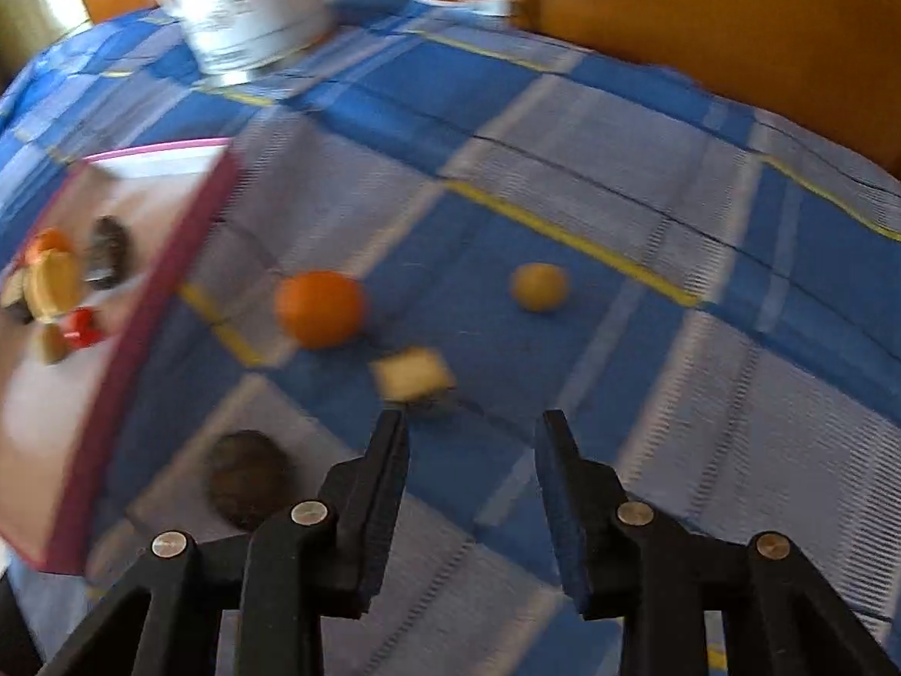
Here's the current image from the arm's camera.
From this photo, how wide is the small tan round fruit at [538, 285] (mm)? 29 millimetres
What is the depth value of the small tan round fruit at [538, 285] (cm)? 22.9 centimetres
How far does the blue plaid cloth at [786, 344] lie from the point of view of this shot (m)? 0.214 metres
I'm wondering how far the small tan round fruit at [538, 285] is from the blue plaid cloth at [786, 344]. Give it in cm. 14.2 centimetres
